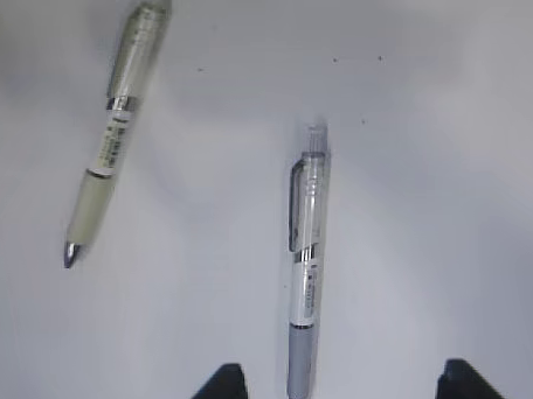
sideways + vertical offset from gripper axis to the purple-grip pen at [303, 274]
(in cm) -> It's 1.4cm left and 4.9cm down.
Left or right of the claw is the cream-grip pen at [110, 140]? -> Left!
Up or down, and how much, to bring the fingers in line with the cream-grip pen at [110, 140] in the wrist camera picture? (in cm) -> Nudge it 0.9cm up.
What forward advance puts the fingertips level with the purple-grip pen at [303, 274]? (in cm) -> 15.0cm in the pointing direction.
